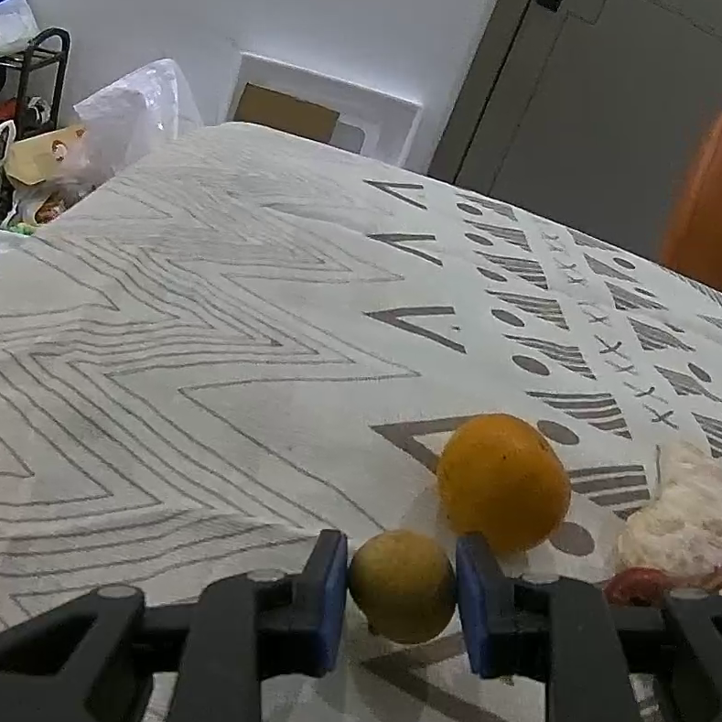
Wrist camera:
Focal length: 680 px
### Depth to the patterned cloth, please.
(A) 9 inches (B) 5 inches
(A) 9 inches

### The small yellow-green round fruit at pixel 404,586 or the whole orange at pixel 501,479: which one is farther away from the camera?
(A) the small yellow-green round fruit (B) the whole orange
(B) the whole orange

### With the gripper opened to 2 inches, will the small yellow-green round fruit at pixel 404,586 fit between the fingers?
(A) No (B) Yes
(B) Yes

